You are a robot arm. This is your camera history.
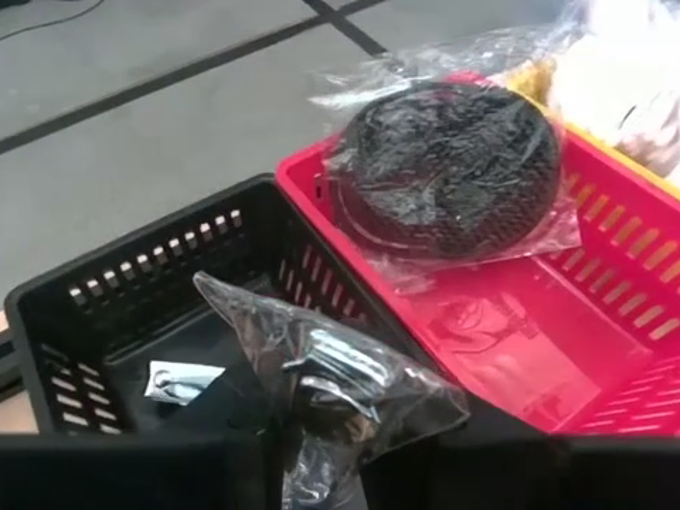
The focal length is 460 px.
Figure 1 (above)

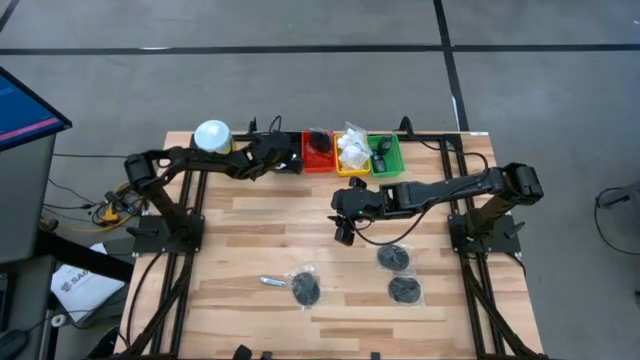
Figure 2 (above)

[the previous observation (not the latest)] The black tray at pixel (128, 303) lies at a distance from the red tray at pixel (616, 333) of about 8.2 inches.
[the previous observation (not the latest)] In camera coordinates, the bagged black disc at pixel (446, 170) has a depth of 7.2 inches.
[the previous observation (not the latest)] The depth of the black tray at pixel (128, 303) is 7.5 inches.
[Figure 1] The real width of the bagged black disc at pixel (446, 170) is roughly 3.8 inches.
